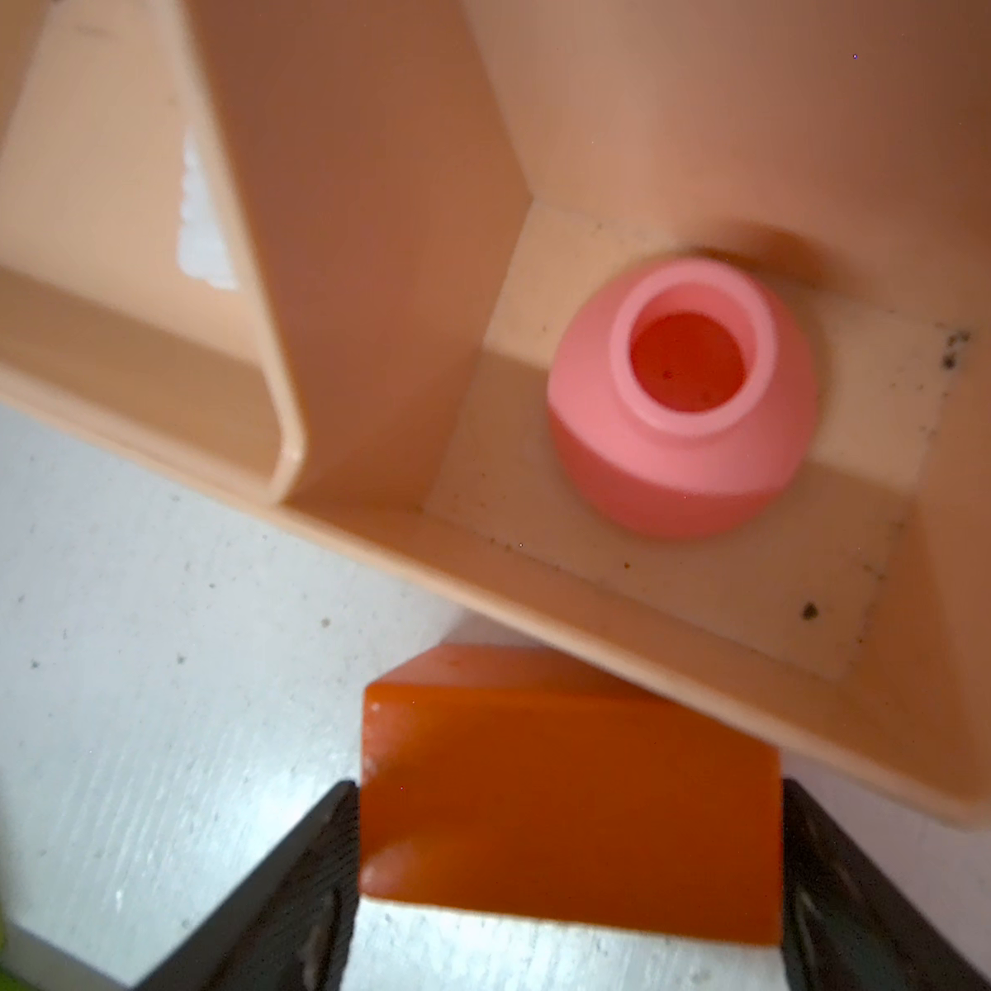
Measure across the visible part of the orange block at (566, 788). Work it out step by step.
True size ≈ 5.8 cm
Endpoints: (362, 763), (782, 815)
Size in the image = √((782 - 362)² + (815 - 763)²) = 423 px
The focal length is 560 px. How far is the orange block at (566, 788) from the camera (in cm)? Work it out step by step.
Depth = focal length · true size / size in the image = 560 · 5.8 / 423 = 7.7 cm
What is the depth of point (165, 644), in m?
0.122
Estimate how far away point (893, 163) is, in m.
0.064
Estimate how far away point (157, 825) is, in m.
0.120
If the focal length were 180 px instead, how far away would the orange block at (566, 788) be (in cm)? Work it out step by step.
Depth = focal length · true size / size in the image = 180 · 5.8 / 423 = 2.5 cm
